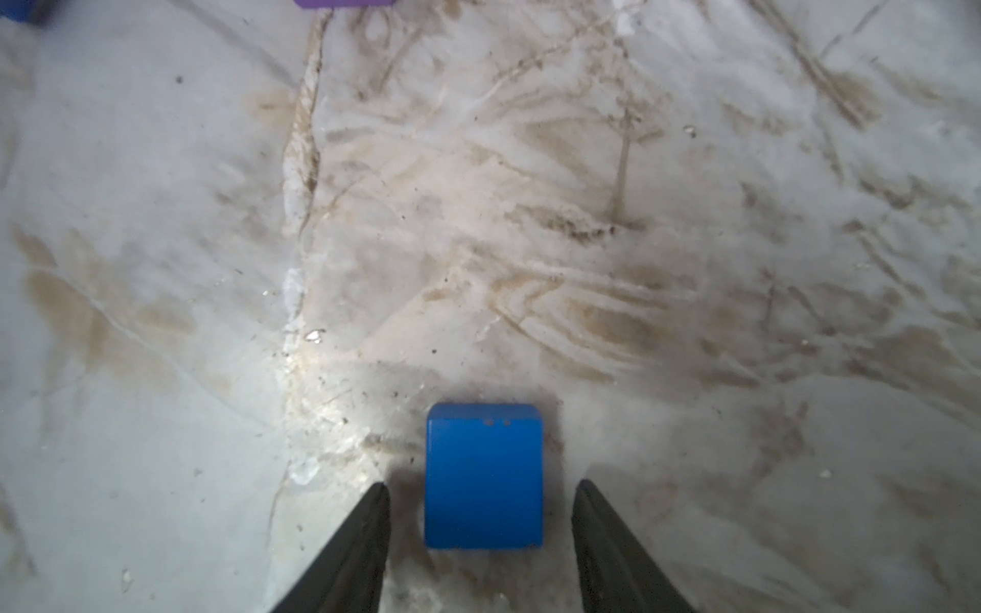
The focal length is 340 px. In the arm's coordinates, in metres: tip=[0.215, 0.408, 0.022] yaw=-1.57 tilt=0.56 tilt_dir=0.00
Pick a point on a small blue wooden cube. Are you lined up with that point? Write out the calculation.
Small blue wooden cube: pixel (482, 439)
Going straight down, the gripper lands at: (479, 499)
Gap right in the picture ≈ 0.001 m
Gap up in the picture ≈ 0.017 m
Picture right, in the arm's axes = (cos(yaw), sin(yaw)) = (cos(-1.57), sin(-1.57)) = (0.001, -1.000)
Picture up, in the arm's axes = (-sin(yaw), cos(yaw)) = (1.000, 0.001)
Move = gap right × picture right + gap up × picture up = 0.001 × (0.001, -1.000) + 0.017 × (1.000, 0.001) = (0.017, -0.001) m
Goal = tip + move = (0.215, 0.408) + (0.017, -0.001) = (0.232, 0.407) m
Distance to move = √(0.017² + (-0.001)²) = 0.017 m
Lined up (within 0.02 m)? 0.017 < 0.02, so yes
